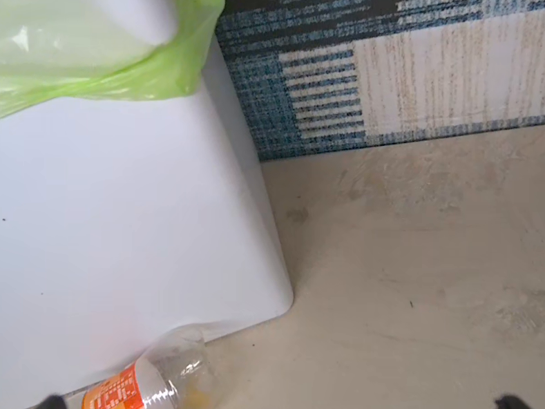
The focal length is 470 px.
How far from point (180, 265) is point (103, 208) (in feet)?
0.232

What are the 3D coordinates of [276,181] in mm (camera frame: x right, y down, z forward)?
(5, -23, 478)

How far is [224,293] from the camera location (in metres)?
0.339

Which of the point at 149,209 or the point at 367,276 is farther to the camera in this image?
the point at 367,276

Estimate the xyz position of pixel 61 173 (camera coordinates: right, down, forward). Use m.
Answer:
(-0.100, -0.015, 0.223)

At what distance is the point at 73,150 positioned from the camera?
21.5 centimetres

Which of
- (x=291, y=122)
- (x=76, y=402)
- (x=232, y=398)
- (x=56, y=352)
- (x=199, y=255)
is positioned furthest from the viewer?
(x=291, y=122)

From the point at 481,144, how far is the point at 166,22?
347mm

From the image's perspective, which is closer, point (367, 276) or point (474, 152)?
point (367, 276)

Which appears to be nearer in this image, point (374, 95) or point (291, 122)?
point (374, 95)

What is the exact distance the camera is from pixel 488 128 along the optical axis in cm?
46.1

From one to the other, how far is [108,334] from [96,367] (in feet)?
0.159

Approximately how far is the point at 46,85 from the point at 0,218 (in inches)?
3.38

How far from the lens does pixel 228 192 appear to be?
26.3 centimetres

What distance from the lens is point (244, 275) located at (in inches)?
12.91

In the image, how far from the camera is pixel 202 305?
1.128ft

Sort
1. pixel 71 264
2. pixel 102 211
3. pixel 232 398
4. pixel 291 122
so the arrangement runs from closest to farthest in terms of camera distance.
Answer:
1. pixel 102 211
2. pixel 71 264
3. pixel 232 398
4. pixel 291 122

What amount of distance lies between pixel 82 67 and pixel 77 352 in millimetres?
236

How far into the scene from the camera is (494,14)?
0.374 m

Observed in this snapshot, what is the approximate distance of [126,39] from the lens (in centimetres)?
17.7

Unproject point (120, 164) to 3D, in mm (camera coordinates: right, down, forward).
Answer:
(-73, -19, 227)

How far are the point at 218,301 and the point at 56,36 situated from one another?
0.220m

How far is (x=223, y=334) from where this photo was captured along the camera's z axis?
15.09 inches
